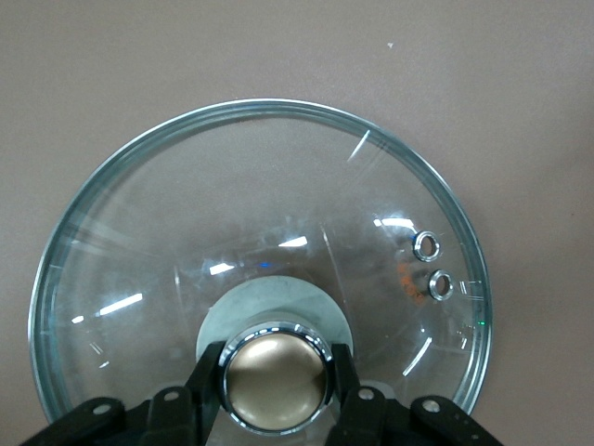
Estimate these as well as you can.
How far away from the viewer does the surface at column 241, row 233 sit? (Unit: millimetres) That's 196mm.
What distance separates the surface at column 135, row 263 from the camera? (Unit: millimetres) Its depth is about 197mm.
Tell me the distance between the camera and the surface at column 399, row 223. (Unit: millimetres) Close to 198mm.
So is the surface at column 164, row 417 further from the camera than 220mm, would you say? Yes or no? No.
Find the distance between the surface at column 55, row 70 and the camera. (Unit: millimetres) Approximately 189mm.
